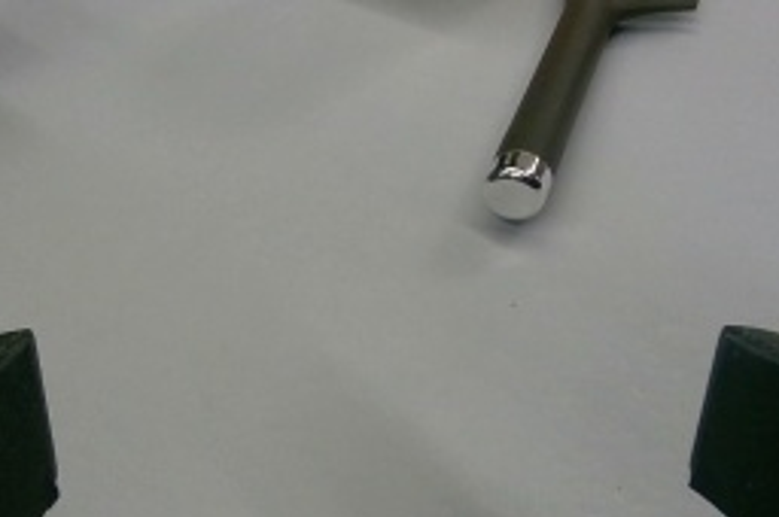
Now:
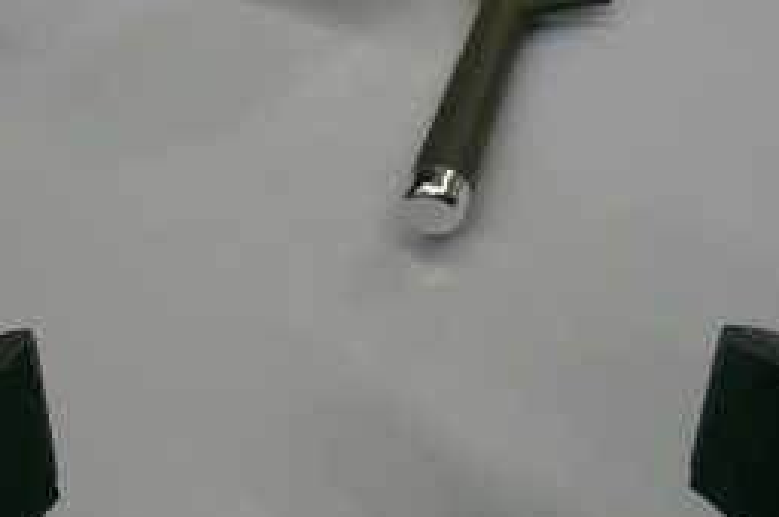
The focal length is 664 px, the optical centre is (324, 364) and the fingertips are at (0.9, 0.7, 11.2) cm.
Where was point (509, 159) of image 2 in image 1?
[590, 152]
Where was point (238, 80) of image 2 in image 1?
[321, 68]
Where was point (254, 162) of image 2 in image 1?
[334, 144]
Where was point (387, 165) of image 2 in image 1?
[468, 152]
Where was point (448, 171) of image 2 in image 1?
[533, 156]
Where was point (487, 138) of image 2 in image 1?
[570, 129]
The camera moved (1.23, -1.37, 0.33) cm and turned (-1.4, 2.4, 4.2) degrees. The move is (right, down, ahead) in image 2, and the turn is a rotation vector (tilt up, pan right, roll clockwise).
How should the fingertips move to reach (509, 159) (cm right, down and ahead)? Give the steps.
Same point in image 1: (590, 152)
Lens distortion: small
With the camera's turn undone = (590, 152) rotated by (1.4, -2.4, -4.2) degrees = (544, 120)
Parallax in y = 120 − 159 = -39 px
Pixels from centre = 120 − 364 = -244 px
Depth = (focal length × move down − pixels from centre × move ahead) / parallax = (664 × (-1.37) − (-244) × 0.33) / (-39) = (-909.68 − (-80.52)) / (-39) = -829.16 / (-39) = 21.3 cm
Right of the camera = (x − centre x) × depth / focal length = (509 − 324) × 21.3 / 664 = 5.9 cm
Down from the camera = (y − centre y) × depth / focal length = (159 − 364) × 21.3 / 664 = -6.6 cm
From the fingertips = (right, down, depth) − fingertips = (5.9, -6.6, 21.3) − (0.9, 0.7, 11.2) = (5.0, -7.3, 10.1) cm
Between the fingers? no
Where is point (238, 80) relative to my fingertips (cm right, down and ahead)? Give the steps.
Same point in image 1: (321, 68)
Lens distortion: small
With the camera's turn undone = (321, 68) rotated by (1.4, -2.4, -4.2) degrees = (270, 50)
Parallax in x = 270 − 238 = 32 px
Pixels from centre = 270 − 324 = -54 px
Depth = (focal length × move right − pixels from centre × move ahead) / parallax = (664 × 1.23 − (-54) × 0.33) / 32 = (816.72 − (-17.82)) / 32 = 834.54 / 32 = 26.1 cm
Right of the camera = (x − centre x) × depth / focal length = (238 − 324) × 26.1 / 664 = -3.4 cm
Down from the camera = (y − centre y) × depth / focal length = (80 − 364) × 26.1 / 664 = -11.2 cm
From the fingertips = (right, down, depth) − fingertips = (-3.4, -11.2, 26.1) − (0.9, 0.7, 11.2) = (-4.3, -11.9, 14.9) cm
Between the fingers? no
